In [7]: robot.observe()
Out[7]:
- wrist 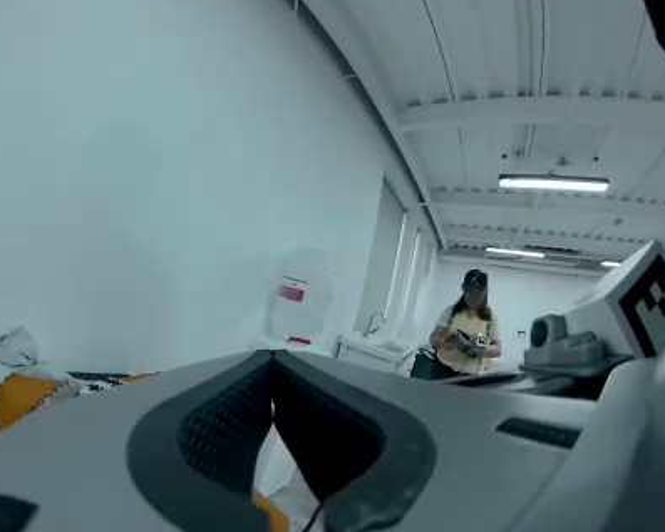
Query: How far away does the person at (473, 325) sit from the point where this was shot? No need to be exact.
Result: 1.75 meters.
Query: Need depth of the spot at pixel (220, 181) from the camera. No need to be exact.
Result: 0.89 meters.
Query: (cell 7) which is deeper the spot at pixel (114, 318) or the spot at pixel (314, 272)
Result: The spot at pixel (314, 272).
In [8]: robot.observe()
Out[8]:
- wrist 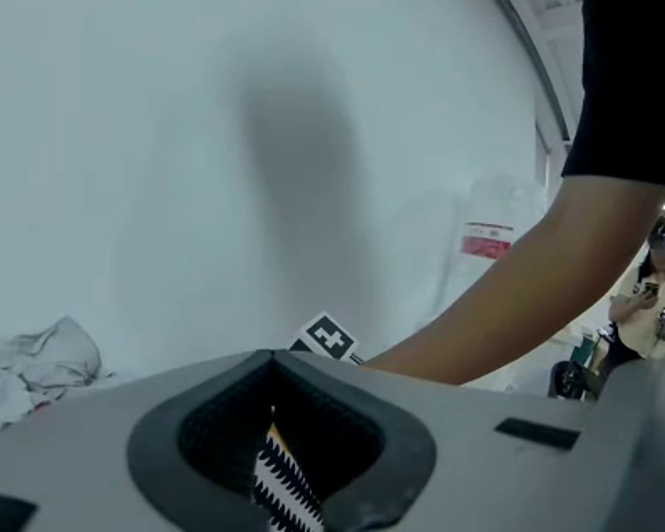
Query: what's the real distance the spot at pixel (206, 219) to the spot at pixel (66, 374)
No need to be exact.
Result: 0.37 meters.
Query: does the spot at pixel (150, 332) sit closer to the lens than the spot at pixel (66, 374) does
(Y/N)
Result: N.
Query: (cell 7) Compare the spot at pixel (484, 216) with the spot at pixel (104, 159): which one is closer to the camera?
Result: The spot at pixel (104, 159).
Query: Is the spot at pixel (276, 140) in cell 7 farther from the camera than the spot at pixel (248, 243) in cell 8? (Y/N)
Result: Y.
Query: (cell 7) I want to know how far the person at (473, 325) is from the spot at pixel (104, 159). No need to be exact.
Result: 2.19 meters.
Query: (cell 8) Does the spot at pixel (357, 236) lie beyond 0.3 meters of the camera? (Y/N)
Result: Y.
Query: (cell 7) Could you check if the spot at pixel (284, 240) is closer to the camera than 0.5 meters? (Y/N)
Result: N.
